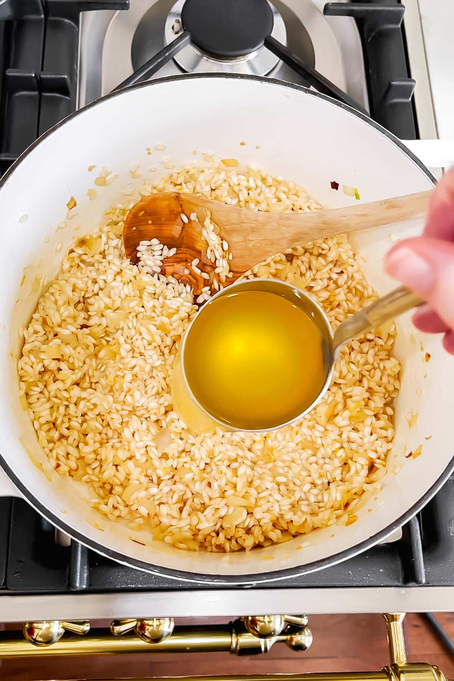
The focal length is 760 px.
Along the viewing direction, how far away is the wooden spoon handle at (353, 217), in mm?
451 mm from the camera.
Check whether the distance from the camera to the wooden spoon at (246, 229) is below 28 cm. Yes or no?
no
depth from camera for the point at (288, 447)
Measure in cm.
Roughly 47.7 cm.
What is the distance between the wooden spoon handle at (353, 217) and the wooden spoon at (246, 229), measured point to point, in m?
It's about 0.072 m.
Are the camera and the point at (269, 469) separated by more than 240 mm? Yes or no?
yes
